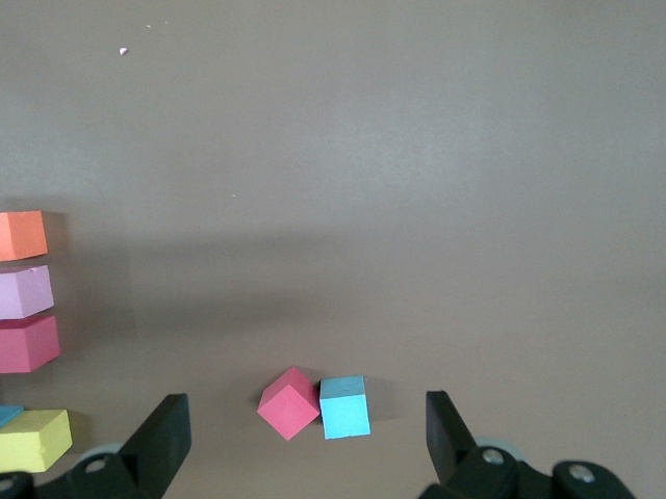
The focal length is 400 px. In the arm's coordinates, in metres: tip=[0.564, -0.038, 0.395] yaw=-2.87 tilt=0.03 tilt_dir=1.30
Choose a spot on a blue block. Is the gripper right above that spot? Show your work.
Blue block: at (343, 402)
Where the gripper would land: (328, 254)
Error right in the picture ≈ 0.018 m
Error up in the picture ≈ -0.192 m
Picture right, in the arm's axes = (cos(yaw), sin(yaw)) = (cos(-2.87), sin(-2.87)) = (-0.963, -0.268)
Picture up, in the arm's axes = (-sin(yaw), cos(yaw)) = (0.268, -0.963)
Move = error right × picture right + error up × picture up = 0.018 × (-0.963, -0.268) + (-0.192) × (0.268, -0.963) = (-0.069, 0.180) m
Target = tip + move = (0.564, -0.038) + (-0.069, 0.180) = (0.495, 0.142) m
Distance to move = √((-0.069)² + 0.180²) = 0.193 m
Lined up (within 0.02 m)? 0.193 ≥ 0.02, so no
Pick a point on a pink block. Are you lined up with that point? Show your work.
Pink block: at (289, 402)
Where the gripper would land: (328, 254)
Error right in the picture ≈ -0.053 m
Error up in the picture ≈ -0.190 m
Picture right, in the arm's axes = (cos(yaw), sin(yaw)) = (cos(-2.87), sin(-2.87)) = (-0.963, -0.268)
Picture up, in the arm's axes = (-sin(yaw), cos(yaw)) = (0.268, -0.963)
Move = error right × picture right + error up × picture up = -0.053 × (-0.963, -0.268) + (-0.190) × (0.268, -0.963) = (0.000, 0.197) m
Target = tip + move = (0.564, -0.038) + (0.000, 0.197) = (0.564, 0.159) m
Distance to move = √(0.000² + 0.197²) = 0.197 m
Lined up (within 0.02 m)? 0.197 ≥ 0.02, so no
